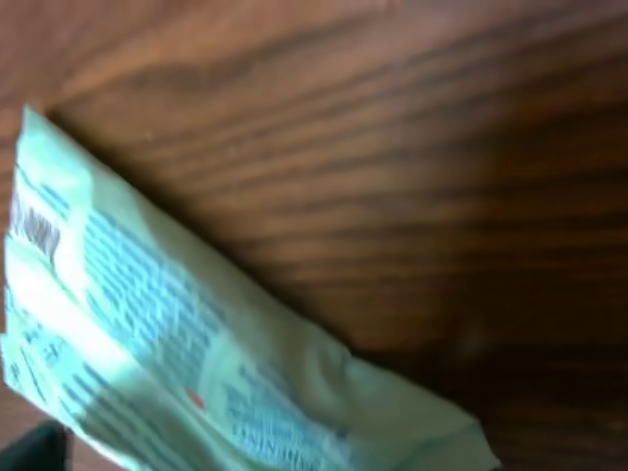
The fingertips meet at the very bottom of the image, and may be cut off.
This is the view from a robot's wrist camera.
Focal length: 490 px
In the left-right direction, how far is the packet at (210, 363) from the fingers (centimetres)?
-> Left 0.8 cm
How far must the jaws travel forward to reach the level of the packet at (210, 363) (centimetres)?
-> 1.0 cm
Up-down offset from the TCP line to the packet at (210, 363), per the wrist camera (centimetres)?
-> Up 1.3 cm
